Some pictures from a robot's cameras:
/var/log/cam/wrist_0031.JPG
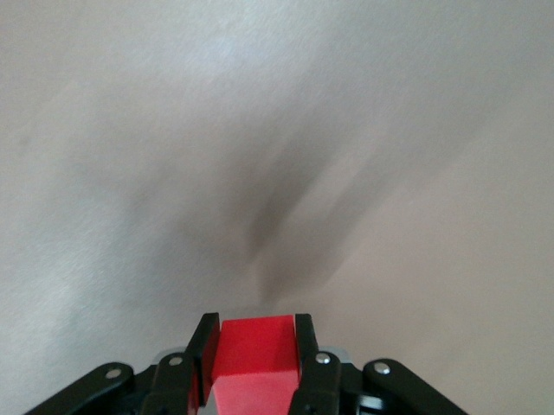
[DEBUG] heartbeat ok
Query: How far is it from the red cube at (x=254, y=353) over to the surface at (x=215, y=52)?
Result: 0.139 m
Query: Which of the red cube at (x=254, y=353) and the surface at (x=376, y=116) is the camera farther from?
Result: The surface at (x=376, y=116)
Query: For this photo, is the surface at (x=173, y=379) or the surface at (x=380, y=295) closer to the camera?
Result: The surface at (x=173, y=379)
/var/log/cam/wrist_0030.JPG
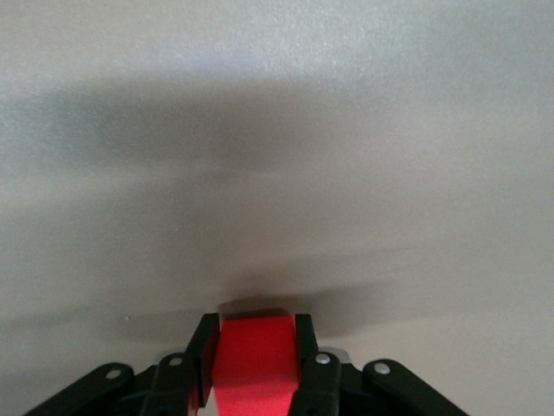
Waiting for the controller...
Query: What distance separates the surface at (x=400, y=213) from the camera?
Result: 0.146 m
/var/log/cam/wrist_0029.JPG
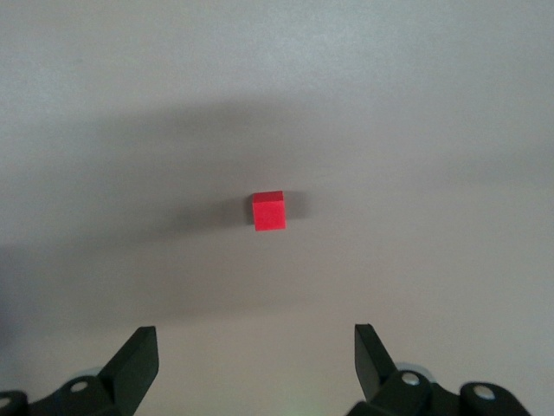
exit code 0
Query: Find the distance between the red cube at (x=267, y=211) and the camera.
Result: 0.374 m
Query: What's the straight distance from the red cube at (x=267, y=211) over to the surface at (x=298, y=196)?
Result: 0.050 m
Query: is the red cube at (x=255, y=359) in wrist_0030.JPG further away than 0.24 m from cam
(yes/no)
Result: No
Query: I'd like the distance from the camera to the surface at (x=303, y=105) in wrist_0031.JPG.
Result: 0.174 m
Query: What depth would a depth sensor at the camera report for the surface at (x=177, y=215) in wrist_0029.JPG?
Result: 0.408 m
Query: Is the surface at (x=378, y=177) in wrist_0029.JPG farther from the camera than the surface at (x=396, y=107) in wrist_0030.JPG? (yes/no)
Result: Yes
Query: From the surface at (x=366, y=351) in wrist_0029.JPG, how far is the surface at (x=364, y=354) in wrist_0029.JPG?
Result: 0.006 m
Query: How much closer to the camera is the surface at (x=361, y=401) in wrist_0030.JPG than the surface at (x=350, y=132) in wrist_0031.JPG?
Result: 0.079 m
